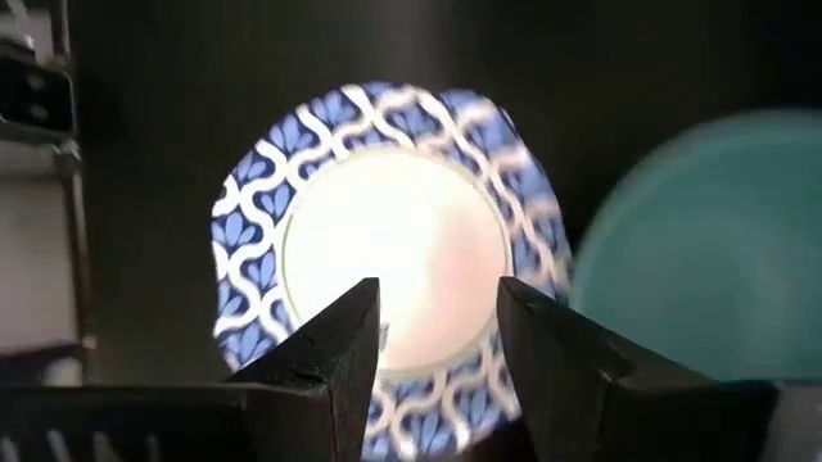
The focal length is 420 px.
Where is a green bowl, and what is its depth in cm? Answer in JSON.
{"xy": [698, 280], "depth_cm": 21.2}
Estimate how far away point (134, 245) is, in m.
0.272
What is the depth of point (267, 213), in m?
0.233
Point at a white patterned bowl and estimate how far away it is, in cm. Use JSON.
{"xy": [389, 188], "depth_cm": 24.2}
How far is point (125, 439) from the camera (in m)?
0.035
